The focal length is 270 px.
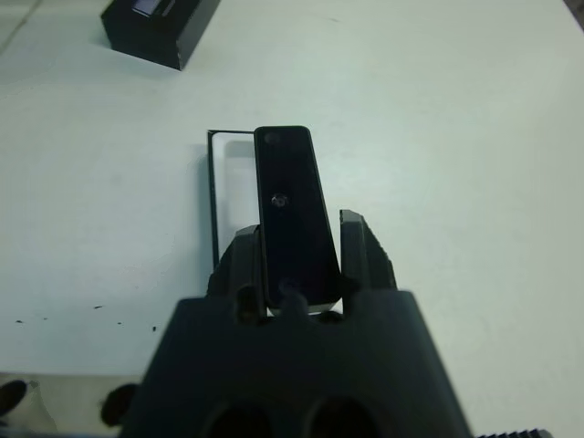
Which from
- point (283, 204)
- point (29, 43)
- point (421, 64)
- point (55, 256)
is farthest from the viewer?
point (421, 64)

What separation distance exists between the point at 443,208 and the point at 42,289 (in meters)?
0.275

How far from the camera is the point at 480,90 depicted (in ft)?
0.964

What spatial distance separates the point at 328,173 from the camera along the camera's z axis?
21.2 cm

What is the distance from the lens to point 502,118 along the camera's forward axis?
28.7 centimetres

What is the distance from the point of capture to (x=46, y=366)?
0.131 metres

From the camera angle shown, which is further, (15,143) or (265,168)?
(15,143)

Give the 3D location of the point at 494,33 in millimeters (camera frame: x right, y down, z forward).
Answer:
(251, -262, 344)

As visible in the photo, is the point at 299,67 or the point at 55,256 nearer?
the point at 55,256

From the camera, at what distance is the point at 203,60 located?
0.217 meters

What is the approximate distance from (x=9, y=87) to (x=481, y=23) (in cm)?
49.7

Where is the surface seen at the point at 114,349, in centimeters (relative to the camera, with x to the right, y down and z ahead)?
(-9.8, 6.0, 14.0)

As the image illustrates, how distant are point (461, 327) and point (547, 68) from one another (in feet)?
1.275

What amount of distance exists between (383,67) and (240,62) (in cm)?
14.2

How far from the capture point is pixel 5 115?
0.538 feet

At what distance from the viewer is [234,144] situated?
176mm

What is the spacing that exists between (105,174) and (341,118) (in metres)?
0.182

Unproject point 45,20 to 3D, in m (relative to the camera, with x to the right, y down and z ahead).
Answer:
(-0.195, -0.163, 0.193)

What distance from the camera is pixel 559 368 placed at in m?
0.203

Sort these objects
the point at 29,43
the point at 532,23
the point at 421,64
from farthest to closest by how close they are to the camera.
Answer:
1. the point at 532,23
2. the point at 421,64
3. the point at 29,43

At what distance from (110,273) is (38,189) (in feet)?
0.224

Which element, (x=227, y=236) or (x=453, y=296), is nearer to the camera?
(x=227, y=236)

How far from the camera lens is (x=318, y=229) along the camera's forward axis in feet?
0.354
